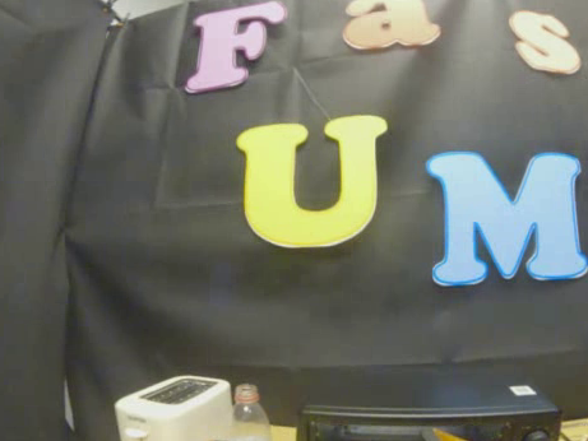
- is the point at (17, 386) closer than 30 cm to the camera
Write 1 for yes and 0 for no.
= 0
